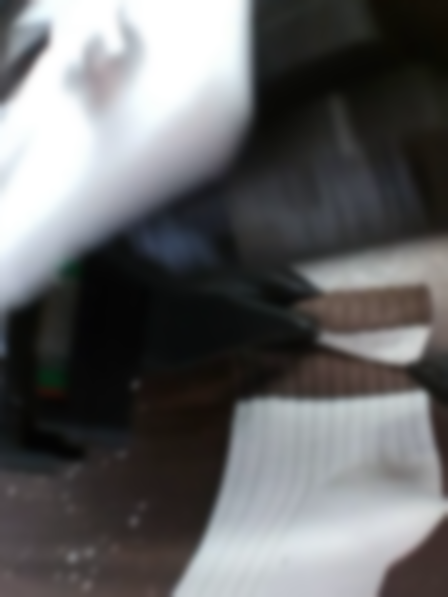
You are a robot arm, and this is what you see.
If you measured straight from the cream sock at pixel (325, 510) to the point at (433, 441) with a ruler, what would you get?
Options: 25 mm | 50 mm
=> 50 mm
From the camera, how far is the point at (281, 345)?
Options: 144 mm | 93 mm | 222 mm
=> 144 mm
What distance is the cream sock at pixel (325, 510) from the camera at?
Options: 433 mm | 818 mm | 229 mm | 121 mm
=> 121 mm
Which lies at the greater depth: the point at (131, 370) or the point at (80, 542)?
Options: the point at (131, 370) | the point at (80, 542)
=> the point at (80, 542)
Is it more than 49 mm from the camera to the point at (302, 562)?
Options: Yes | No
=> Yes
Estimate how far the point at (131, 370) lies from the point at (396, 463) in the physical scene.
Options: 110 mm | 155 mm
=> 110 mm
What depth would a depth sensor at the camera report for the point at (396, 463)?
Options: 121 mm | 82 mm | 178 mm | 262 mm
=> 121 mm
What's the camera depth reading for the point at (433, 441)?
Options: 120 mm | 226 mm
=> 120 mm
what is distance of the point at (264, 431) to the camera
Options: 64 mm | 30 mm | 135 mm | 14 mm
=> 135 mm
